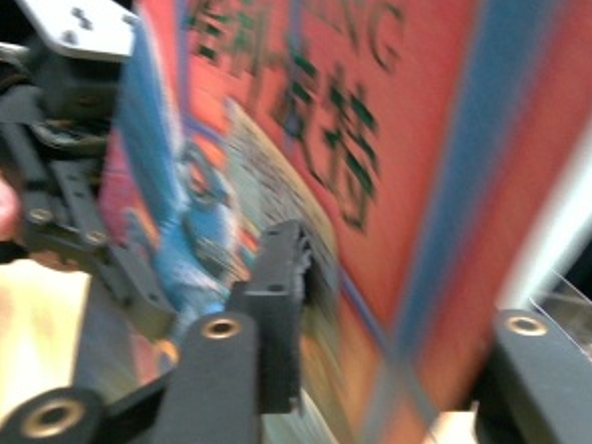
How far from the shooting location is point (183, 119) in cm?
15.9

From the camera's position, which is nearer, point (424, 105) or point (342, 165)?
point (424, 105)

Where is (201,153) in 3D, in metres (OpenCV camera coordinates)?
(-0.033, -0.024, 0.157)

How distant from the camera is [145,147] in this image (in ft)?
0.582

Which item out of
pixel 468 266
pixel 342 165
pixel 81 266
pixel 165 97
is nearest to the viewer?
pixel 468 266

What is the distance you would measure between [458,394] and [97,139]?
0.641ft

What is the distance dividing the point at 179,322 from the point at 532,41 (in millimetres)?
154

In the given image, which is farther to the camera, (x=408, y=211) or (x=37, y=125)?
(x=37, y=125)

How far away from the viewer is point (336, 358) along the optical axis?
0.395 ft

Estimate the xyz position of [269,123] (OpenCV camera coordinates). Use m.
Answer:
(-0.008, -0.029, 0.130)

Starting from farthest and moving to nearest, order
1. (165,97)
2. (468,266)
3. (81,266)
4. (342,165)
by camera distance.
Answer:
(81,266)
(165,97)
(342,165)
(468,266)

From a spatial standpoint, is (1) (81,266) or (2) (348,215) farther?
(1) (81,266)

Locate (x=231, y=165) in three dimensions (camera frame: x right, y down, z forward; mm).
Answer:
(-21, -19, 147)

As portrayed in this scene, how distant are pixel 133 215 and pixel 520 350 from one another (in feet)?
0.546

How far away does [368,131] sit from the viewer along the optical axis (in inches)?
3.98

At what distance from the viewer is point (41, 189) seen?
0.613ft

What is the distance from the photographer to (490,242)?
78 millimetres

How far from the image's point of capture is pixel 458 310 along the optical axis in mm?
81

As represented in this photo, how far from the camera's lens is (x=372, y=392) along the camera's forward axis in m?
0.111

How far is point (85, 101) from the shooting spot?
0.200m

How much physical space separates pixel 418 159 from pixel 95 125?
177 millimetres

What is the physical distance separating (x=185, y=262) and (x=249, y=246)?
0.124 feet

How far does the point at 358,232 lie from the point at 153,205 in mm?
104
